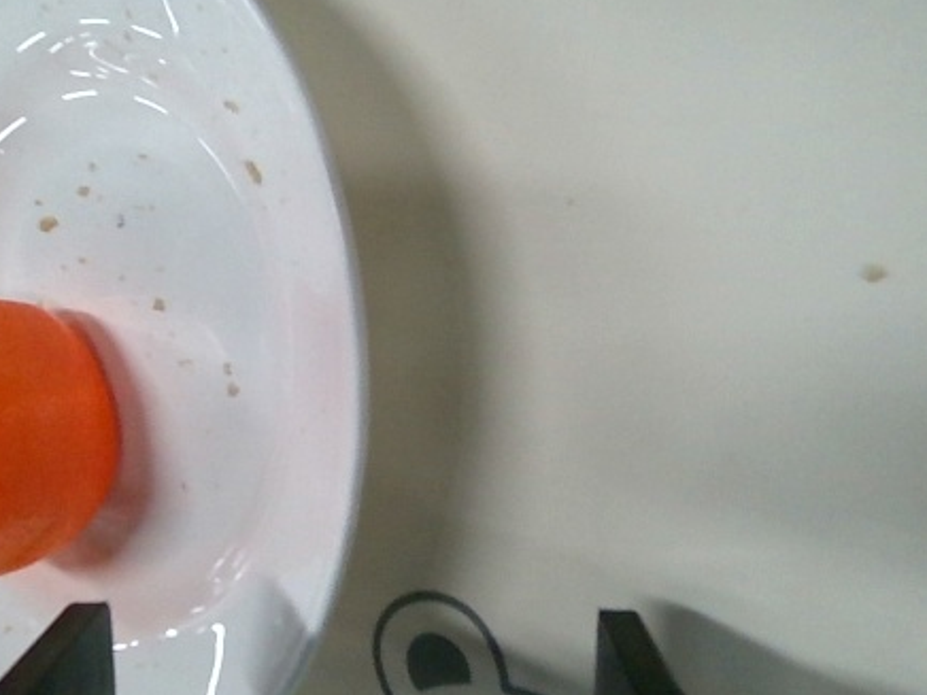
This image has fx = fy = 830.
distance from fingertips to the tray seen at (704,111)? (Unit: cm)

11.7

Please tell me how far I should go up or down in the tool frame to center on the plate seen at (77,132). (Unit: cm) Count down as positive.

-10.3

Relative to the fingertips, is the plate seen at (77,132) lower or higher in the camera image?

higher

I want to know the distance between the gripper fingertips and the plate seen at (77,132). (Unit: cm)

13.9

